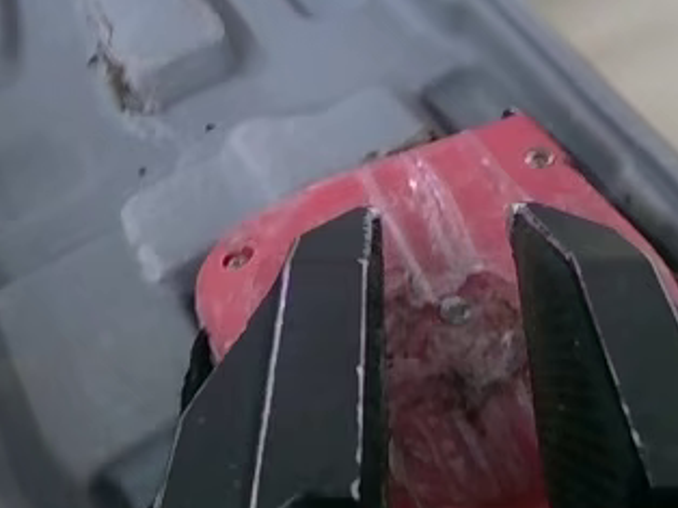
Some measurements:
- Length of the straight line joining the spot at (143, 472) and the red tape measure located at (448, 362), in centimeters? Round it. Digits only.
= 5
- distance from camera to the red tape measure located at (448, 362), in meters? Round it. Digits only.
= 0.10
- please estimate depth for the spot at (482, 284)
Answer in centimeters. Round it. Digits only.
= 11
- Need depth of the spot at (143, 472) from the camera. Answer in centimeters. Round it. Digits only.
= 12
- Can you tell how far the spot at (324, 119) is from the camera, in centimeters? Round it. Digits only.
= 14
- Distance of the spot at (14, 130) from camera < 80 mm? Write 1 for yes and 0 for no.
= 0
